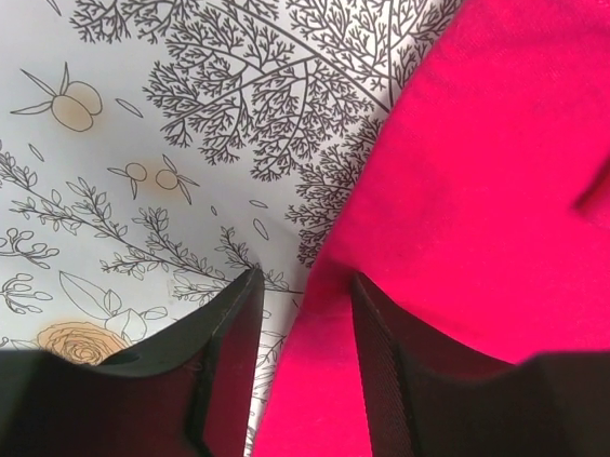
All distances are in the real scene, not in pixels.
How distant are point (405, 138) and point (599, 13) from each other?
0.053 meters

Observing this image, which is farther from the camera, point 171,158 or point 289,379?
point 289,379

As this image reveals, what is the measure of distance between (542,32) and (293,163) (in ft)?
0.235

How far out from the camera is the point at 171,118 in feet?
0.384

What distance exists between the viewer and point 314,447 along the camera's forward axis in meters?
0.210

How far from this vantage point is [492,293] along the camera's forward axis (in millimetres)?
157

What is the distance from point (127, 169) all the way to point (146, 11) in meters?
0.045

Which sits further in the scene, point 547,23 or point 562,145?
point 562,145

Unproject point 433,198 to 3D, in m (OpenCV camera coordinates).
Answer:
(0.040, -0.009, 0.132)

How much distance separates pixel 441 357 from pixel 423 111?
6.9 centimetres

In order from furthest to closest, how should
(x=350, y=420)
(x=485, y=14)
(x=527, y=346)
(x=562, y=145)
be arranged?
1. (x=350, y=420)
2. (x=527, y=346)
3. (x=562, y=145)
4. (x=485, y=14)

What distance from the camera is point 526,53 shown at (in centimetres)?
10.6

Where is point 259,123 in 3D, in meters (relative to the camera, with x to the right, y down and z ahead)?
(-0.013, -0.029, 0.119)

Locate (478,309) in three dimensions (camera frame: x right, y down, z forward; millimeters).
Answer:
(67, 31, 162)

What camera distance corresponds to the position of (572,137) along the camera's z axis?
0.397 feet

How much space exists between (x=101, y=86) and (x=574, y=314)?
18.3 centimetres

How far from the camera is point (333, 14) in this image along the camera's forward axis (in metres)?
0.103

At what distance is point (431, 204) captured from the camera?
5.25 inches

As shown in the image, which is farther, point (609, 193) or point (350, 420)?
point (350, 420)

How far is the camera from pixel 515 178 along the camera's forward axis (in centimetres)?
12.9

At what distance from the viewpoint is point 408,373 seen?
0.207ft

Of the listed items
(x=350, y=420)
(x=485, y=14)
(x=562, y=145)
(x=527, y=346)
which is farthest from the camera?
(x=350, y=420)

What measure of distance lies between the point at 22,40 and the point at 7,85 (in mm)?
14
